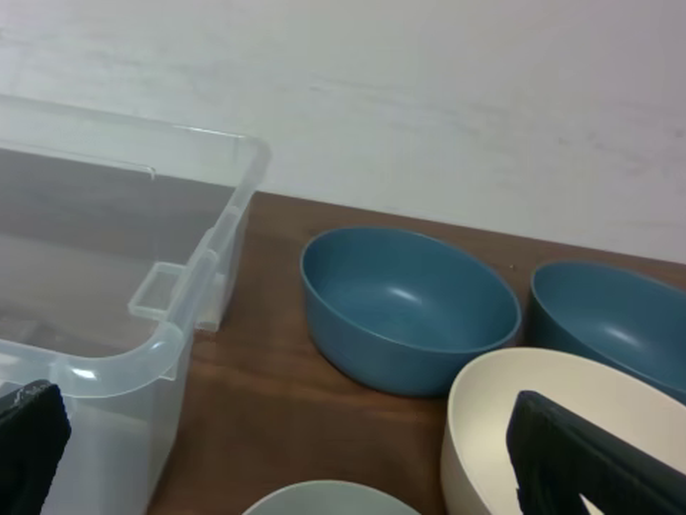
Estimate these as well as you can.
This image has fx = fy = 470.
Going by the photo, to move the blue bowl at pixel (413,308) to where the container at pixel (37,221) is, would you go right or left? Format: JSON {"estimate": "left"}
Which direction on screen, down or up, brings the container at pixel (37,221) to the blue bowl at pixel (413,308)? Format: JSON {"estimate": "down"}
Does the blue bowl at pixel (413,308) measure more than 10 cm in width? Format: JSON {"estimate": true}
